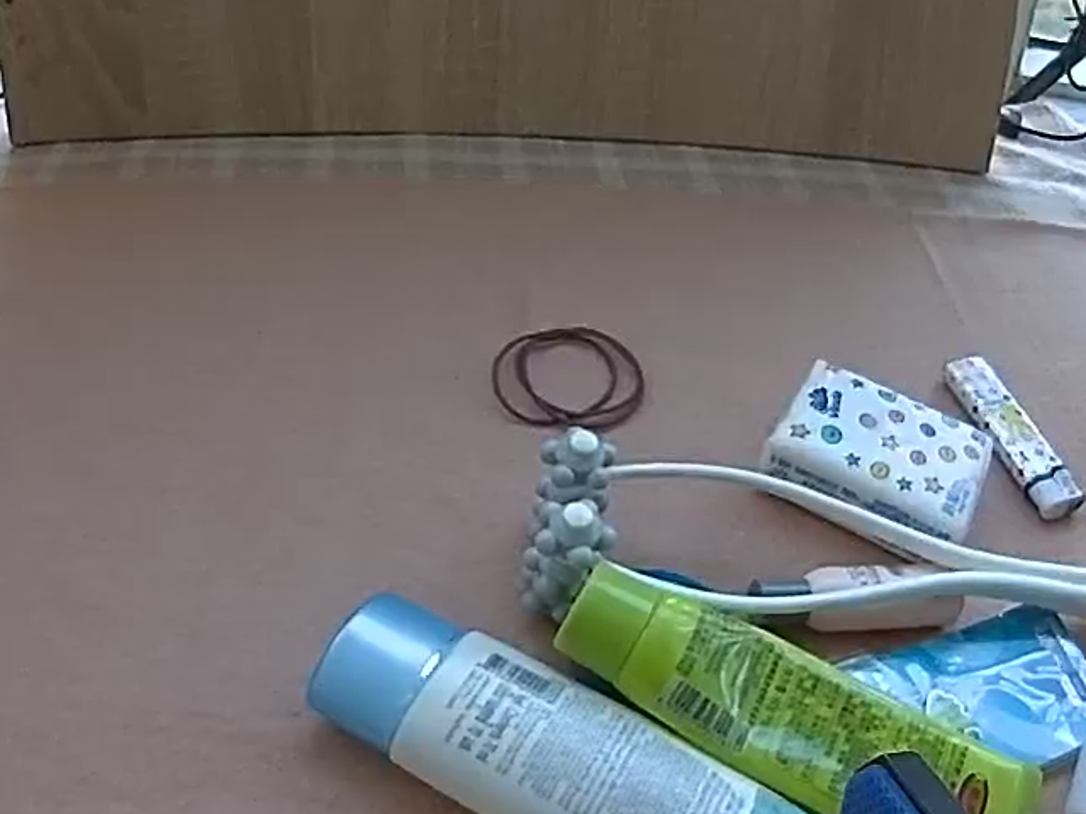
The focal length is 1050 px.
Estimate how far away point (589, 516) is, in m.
0.29
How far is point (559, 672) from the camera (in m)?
0.30
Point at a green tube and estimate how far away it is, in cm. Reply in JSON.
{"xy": [759, 704], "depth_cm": 26.8}
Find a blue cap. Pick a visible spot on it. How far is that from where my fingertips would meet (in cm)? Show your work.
Where the fingertips would meet: at (408, 712), depth ~ 13.1 cm
Blue cap: at (391, 643), depth ~ 27.7 cm
Ahead = object depth - fingertip depth = 27.7 - 13.1 = 14.6 cm
Right of the fingertips ~ -0.5 cm
Down from the fingertips ~ 2.0 cm
Distance = sqrt(ahead**2 + right**2 + down**2) = sqrt(14.6**2 + (-0.5)**2 + 2.0**2) = 14.7 cm
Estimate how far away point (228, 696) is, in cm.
30.0
